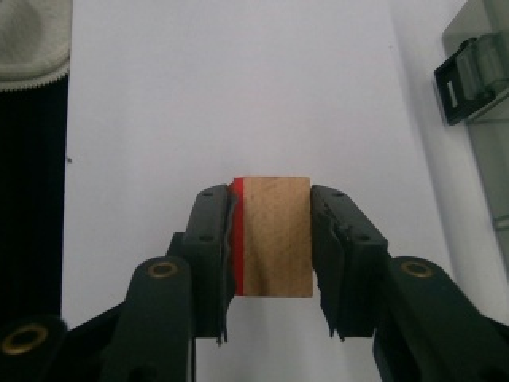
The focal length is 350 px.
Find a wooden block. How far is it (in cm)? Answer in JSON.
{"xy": [271, 223], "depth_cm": 8.9}
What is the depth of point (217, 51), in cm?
16.8
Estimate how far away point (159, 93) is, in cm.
16.2
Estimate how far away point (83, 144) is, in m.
0.155
